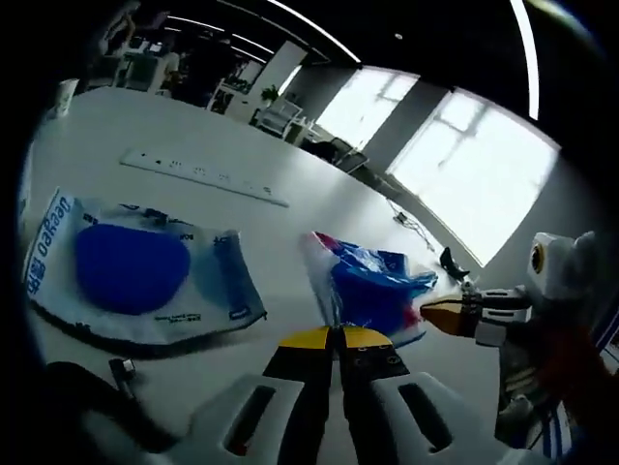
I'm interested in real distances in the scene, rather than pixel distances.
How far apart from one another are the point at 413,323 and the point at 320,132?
3.942 m

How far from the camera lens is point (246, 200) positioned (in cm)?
27.7

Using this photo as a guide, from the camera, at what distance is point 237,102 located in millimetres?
2115

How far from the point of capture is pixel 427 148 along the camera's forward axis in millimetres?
2196

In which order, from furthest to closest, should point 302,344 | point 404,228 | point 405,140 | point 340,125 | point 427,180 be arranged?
point 340,125 → point 405,140 → point 427,180 → point 404,228 → point 302,344

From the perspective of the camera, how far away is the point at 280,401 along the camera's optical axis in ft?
0.155

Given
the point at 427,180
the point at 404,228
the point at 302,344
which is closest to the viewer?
the point at 302,344

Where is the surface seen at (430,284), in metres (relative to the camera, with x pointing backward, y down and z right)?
(-0.188, 0.046, 0.105)

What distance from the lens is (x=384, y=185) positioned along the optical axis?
7.183 feet

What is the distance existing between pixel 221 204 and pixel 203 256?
4.16 inches

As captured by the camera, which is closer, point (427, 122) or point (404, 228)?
point (404, 228)

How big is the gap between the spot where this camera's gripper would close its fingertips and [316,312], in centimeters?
7.9

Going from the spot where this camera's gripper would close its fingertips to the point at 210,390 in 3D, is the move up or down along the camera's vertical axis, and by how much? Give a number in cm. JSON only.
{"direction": "down", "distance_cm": 4.2}

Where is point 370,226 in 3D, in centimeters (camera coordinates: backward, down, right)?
(-56.4, -3.6, 11.8)

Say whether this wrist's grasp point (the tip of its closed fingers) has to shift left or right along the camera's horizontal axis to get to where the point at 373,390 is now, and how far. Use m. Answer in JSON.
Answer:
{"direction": "right", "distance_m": 0.018}

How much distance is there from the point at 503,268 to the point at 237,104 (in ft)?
11.960

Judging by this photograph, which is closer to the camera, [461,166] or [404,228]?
[404,228]

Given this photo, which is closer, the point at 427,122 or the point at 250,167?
the point at 250,167

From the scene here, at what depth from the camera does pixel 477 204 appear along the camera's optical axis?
171.0 cm

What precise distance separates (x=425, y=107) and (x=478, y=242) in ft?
6.451

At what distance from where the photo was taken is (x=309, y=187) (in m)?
0.493

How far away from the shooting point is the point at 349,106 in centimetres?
327.5

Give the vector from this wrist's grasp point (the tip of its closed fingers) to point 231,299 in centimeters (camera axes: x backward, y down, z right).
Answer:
(-0.8, -0.6, -6.8)

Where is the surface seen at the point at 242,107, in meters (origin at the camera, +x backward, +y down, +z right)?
(-2.198, -1.814, -1.193)

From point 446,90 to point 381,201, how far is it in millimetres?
2500

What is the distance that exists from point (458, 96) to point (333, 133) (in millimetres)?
2334

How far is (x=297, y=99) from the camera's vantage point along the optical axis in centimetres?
446.1
